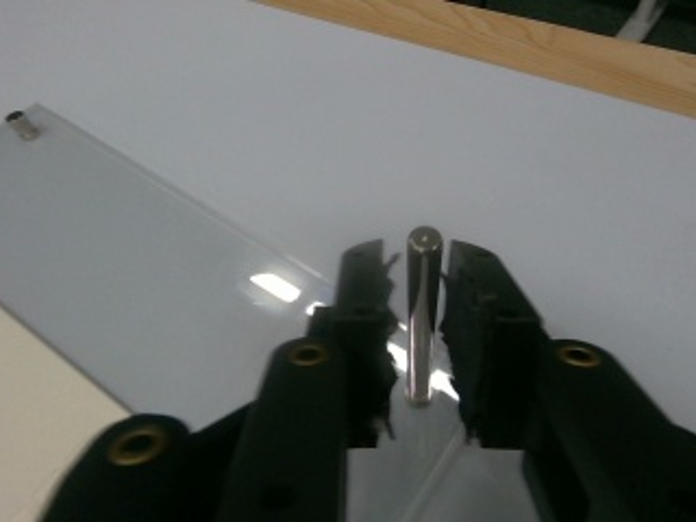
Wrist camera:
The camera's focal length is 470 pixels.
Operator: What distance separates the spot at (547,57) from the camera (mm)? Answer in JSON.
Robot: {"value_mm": 259}
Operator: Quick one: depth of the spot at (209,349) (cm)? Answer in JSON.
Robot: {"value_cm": 15.2}
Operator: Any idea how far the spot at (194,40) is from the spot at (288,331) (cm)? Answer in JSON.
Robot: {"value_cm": 20.1}
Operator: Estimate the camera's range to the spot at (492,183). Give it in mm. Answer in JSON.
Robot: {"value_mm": 180}
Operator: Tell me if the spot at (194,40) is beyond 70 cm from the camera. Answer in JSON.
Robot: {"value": false}
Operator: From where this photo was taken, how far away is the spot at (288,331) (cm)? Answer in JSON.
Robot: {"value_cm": 15.2}
